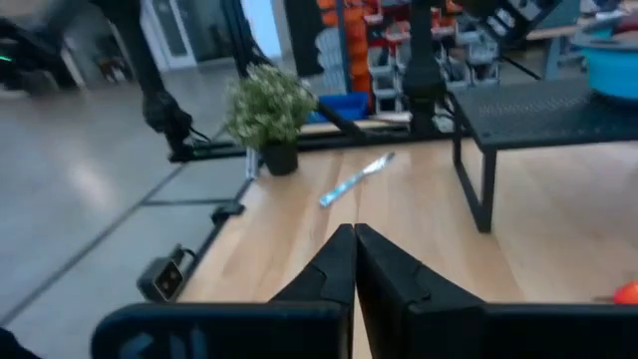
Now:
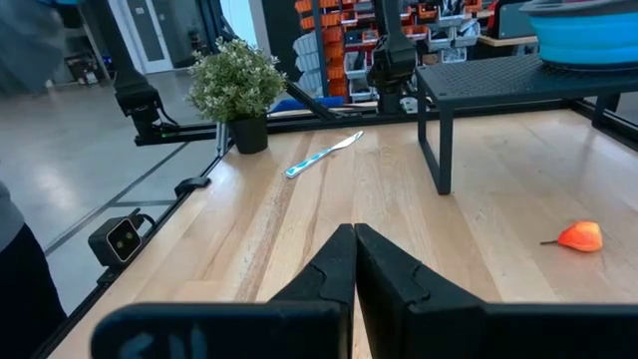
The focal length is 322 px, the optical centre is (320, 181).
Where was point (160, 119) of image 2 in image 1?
[191, 135]
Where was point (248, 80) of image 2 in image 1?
[280, 107]
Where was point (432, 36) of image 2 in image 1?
[459, 29]
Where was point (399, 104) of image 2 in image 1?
[431, 122]
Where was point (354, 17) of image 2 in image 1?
[377, 12]
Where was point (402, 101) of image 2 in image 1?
[434, 119]
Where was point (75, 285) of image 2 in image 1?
[112, 284]
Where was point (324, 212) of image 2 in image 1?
hidden
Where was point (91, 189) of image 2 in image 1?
[122, 188]
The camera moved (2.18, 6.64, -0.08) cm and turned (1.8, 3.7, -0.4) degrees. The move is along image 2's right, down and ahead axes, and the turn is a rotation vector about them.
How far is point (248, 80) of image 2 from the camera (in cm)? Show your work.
Match in image 1: (280, 107)
Lens distortion: small
Corrected for the turn = (280, 107) rotated by (-1.8, -3.7, 0.4) degrees = (260, 117)
Shift in y = 117 - 80 = 37 px
Pixels from centre = 117 - 181 = -64 px
Depth = (focal length × move down - pixels from centre × move ahead) / shift = (322 × 6.64 - (-64) × (-0.08)) / 37 = (2138.08 - 5.12) / 37 = 2132.96 / 37 = 57.6 cm
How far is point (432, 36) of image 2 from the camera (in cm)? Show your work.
Match in image 1: (459, 29)
Lens distortion: small
Corrected for the turn = (459, 29) rotated by (-1.8, -3.7, 0.4) degrees = (434, 46)
Shift in y = 46 - 36 = 10 px
Pixels from centre = 46 - 181 = -135 px
Depth = (focal length × move down - pixels from centre × move ahead) / shift = (322 × 6.64 - (-135) × (-0.08)) / 10 = (2138.08 - 10.8) / 10 = 2127.28 / 10 = 212.7 cm
